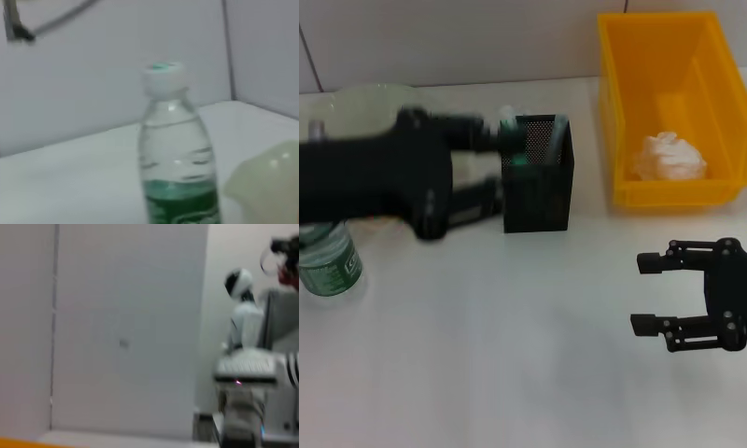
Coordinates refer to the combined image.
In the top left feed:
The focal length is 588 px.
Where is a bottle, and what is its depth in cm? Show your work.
Position in the image: (183, 178)
Edges: (140, 180), (215, 171)
Apparent size = √((215 − 140)² + (180 − 171)²) = 76 px
Actual size ≈ 5.8 cm
Distance = focal length × actual size ÷ apparent size = 588 × 5.8 ÷ 76 = 44.9 cm
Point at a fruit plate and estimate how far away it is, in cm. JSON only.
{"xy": [281, 205], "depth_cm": 54.8}
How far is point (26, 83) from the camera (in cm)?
86.4
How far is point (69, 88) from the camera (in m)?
0.89
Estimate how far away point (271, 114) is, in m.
0.87
